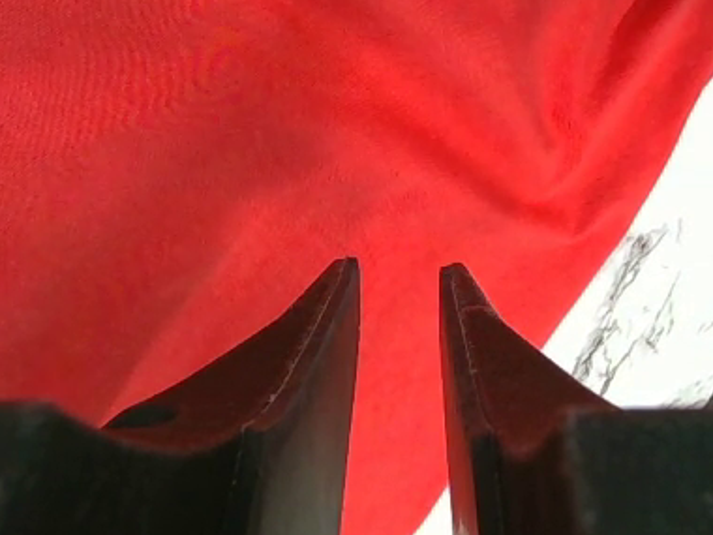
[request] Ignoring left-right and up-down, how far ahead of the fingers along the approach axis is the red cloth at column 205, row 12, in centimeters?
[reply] Close to 4.4 cm.
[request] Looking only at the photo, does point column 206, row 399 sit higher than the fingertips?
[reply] No.
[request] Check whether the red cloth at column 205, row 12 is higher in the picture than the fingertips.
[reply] Yes.
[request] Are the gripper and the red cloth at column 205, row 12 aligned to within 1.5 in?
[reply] No
